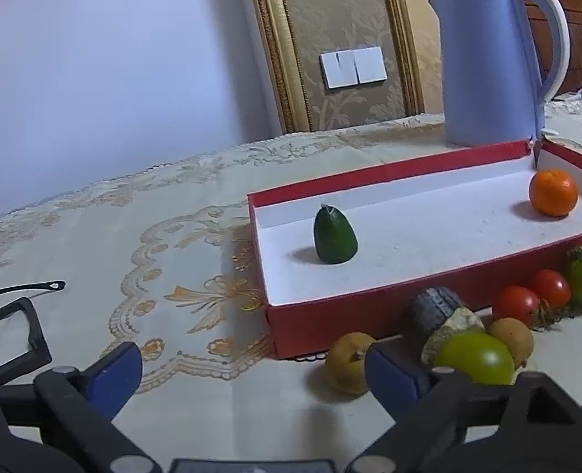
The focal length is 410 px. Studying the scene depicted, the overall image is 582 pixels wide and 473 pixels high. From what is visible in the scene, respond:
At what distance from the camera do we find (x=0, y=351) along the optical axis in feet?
0.83

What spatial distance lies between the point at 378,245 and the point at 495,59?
33.8 cm

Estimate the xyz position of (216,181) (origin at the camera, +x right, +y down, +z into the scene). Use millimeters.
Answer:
(-100, -75, 549)

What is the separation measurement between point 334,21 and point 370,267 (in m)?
0.85

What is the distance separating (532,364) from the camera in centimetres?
17.1

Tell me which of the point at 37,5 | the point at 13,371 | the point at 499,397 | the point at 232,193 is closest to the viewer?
the point at 499,397

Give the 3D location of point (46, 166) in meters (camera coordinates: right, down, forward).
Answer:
(-0.595, -0.178, 0.875)

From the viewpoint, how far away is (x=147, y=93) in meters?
0.92

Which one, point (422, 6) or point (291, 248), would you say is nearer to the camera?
point (291, 248)

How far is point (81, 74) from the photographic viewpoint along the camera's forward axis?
84.1 cm

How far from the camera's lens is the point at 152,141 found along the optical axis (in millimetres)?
954

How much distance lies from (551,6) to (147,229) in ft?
1.86

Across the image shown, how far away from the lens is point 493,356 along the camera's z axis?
15.0cm

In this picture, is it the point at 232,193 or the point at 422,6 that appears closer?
the point at 232,193

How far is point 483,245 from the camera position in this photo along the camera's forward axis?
0.917 feet

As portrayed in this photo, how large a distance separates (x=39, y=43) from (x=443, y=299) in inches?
40.18

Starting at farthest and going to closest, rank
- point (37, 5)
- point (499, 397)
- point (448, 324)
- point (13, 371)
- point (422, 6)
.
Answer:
point (422, 6)
point (37, 5)
point (13, 371)
point (448, 324)
point (499, 397)

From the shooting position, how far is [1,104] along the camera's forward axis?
0.79 meters

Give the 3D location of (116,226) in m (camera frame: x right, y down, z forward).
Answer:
(-0.206, -0.013, 0.461)

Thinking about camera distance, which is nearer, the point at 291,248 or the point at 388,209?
the point at 291,248

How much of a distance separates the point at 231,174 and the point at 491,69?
37.9cm

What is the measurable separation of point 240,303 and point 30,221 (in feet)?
1.62

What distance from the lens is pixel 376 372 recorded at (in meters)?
0.13
